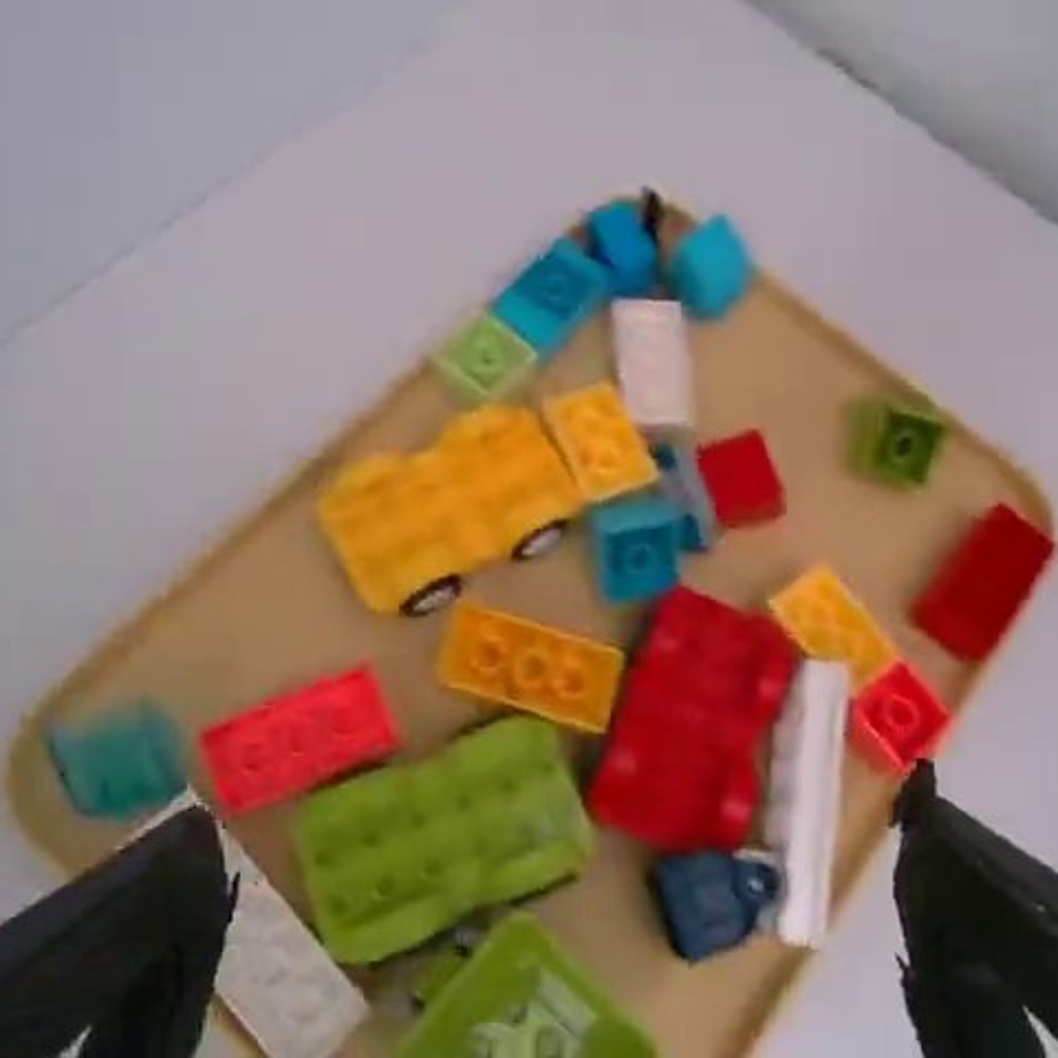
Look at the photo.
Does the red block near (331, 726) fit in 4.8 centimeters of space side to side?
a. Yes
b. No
a.
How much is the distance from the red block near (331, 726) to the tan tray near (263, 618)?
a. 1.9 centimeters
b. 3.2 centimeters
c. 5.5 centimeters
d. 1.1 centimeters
c.
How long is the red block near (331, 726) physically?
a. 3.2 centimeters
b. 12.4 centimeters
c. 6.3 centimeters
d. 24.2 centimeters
c.
